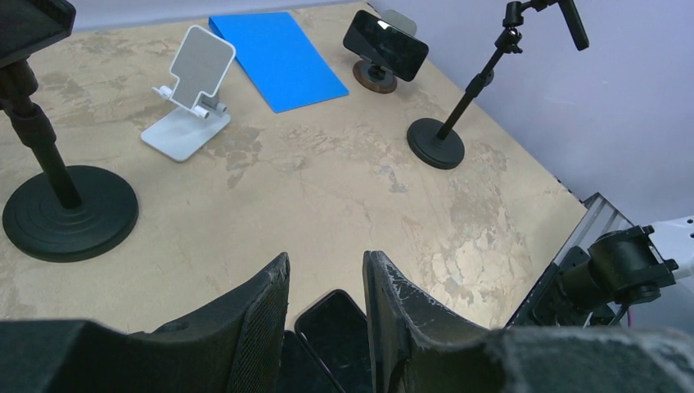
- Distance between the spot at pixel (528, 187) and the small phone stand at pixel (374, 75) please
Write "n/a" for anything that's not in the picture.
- Straight line: 36.7 cm.
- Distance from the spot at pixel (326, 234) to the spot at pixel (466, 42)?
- The distance is about 59.5 cm.
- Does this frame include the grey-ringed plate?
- no
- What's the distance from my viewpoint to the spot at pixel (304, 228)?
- Approximately 45.8 cm.
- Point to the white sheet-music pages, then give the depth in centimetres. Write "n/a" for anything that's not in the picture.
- n/a
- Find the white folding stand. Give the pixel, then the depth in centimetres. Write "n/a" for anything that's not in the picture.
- (192, 90), 42.6 cm
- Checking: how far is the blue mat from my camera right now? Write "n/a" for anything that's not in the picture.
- Close to 61.9 cm.
